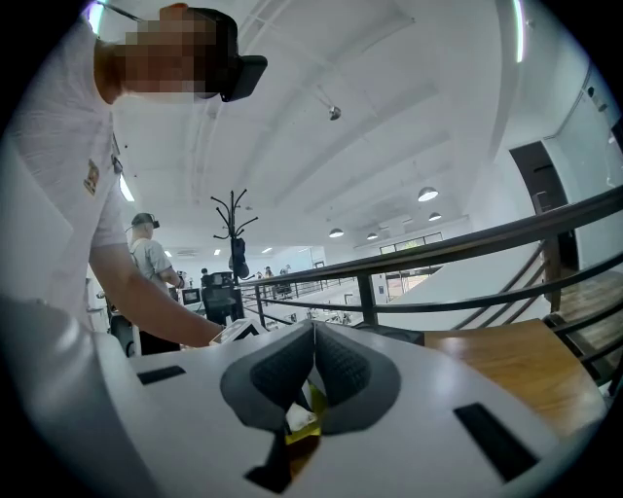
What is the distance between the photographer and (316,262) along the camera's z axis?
7.951 metres

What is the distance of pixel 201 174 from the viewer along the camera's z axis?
3.147 m

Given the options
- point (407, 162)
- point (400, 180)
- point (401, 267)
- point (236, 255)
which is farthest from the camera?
point (400, 180)

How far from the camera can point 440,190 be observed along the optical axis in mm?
5450

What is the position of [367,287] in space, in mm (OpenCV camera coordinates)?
(311, 215, 788)

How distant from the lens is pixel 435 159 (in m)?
3.899

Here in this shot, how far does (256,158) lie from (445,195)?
8.652 m

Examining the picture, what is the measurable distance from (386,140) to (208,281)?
541.5 centimetres

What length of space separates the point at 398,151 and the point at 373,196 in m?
2.622

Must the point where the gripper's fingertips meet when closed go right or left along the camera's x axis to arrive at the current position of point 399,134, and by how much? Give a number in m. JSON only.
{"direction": "right", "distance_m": 2.514}

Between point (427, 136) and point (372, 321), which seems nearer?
point (372, 321)

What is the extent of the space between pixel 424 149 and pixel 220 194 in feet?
23.480

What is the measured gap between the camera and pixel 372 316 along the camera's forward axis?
0.776 meters

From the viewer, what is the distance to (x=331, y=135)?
331.4cm

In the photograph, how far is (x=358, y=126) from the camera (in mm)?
3071

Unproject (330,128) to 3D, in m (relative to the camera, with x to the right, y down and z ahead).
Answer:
(0.454, -3.070, 3.093)

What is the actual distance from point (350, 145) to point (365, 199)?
10.800ft

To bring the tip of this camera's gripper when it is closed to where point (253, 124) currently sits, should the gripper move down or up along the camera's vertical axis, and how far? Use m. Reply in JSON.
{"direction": "up", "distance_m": 2.845}

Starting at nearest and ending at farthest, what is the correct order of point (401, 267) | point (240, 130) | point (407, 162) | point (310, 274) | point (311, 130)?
point (401, 267)
point (310, 274)
point (240, 130)
point (311, 130)
point (407, 162)

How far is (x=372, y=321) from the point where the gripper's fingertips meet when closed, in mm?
845

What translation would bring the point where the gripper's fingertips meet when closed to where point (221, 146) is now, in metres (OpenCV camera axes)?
(-2.221, -2.583, 2.702)

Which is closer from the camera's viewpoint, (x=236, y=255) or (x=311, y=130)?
(x=236, y=255)

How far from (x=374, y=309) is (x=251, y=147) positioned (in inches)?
167.96

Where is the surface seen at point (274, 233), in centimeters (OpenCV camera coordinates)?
(-182.3, -76.0, 695.9)

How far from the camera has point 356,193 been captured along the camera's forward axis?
5987 mm

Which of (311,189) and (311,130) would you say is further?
(311,189)

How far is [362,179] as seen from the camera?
5158 millimetres
